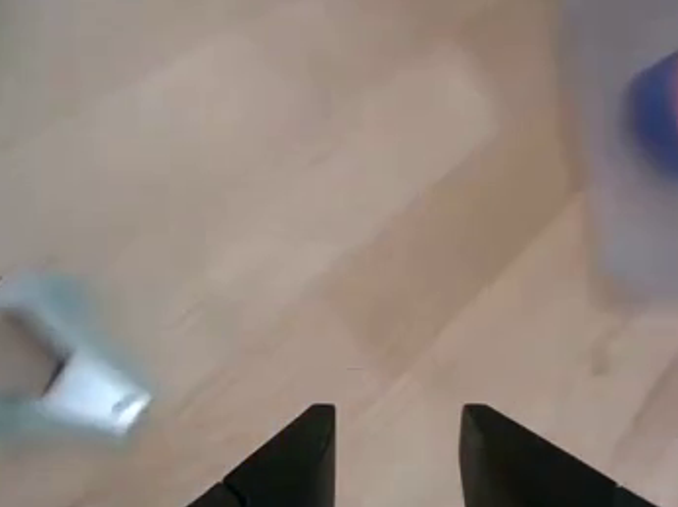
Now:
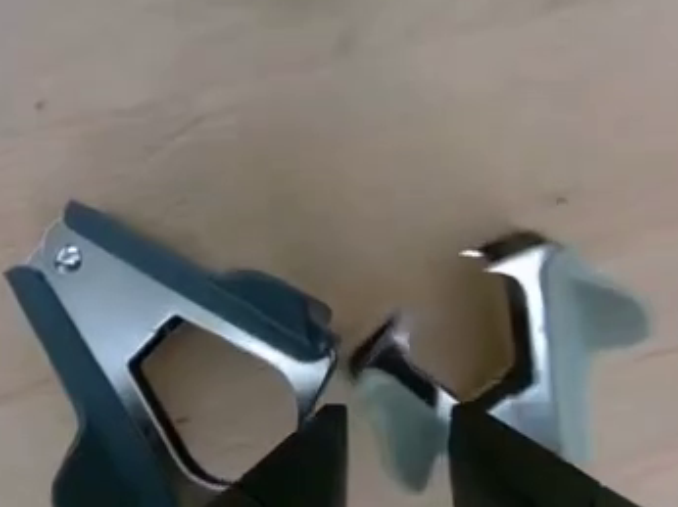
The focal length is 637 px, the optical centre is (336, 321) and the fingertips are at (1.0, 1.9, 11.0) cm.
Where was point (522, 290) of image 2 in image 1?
[25, 310]
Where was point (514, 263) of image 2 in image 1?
[7, 296]
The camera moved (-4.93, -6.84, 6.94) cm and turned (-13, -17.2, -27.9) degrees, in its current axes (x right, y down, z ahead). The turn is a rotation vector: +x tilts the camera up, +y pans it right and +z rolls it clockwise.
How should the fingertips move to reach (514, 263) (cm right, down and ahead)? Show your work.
Same point in image 1: (7, 296)
Lens distortion: small
Without the rotation = (7, 296) rotated by (13, 17.2, 27.9) degrees = (285, 58)
Shift in x = 285 − 514 = -229 px
Pixels from centre = 285 − 336 = -51 px
Depth = (focal length × move right − pixels from centre × move ahead) ÷ shift = (637 × (-4.93) − (-51) × 6.94) ÷ (-229) = (-3140.41 − (-353.94)) ÷ (-229) = -2786.47 ÷ (-229) = 12.2 cm
Right of the camera = (x − centre x) × depth ÷ focal length = (514 − 336) × 12.2 ÷ 637 = 3.4 cm
Down from the camera = (y − centre y) × depth ÷ focal length = (263 − 321) × 12.2 ÷ 637 = -1.1 cm
Offset = (right, down, depth) − fingertips = (3.4, -1.1, 12.2) − (1.0, 1.9, 11.0) = (2.4, -3.0, 1.2) cm
Between the fingers? no
